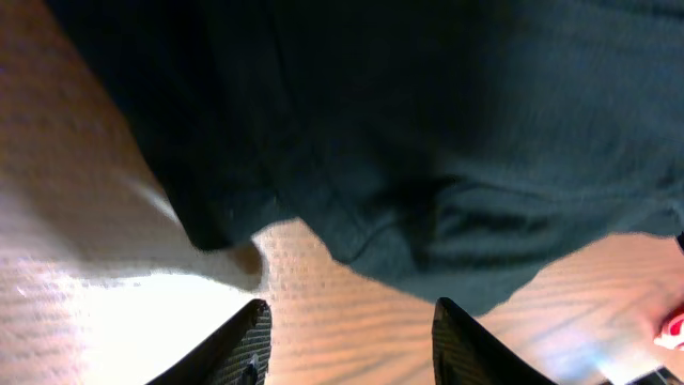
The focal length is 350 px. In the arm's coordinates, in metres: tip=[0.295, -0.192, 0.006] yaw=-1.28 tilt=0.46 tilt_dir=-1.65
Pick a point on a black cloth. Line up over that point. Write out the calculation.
Black cloth: at (456, 127)
Spot straight below the gripper: (318, 272)
Offset right in the picture ≈ 0.034 m
Offset up in the picture ≈ 0.047 m
Picture right, in the arm's axes = (cos(yaw), sin(yaw)) = (cos(-1.28), sin(-1.28)) = (0.287, -0.958)
Picture up, in the arm's axes = (-sin(yaw), cos(yaw)) = (0.958, 0.287)
Move = offset right × picture right + offset up × picture up = 0.034 × (0.287, -0.958) + 0.047 × (0.958, 0.287) = (0.055, -0.019) m
Target = tip + move = (0.295, -0.192) + (0.055, -0.019) = (0.350, -0.211) m
Length of the move = √(0.055² + (-0.019)²) = 0.058 m
Lined up before the move (within 0.02 m)? 0.058 ≥ 0.02, so no
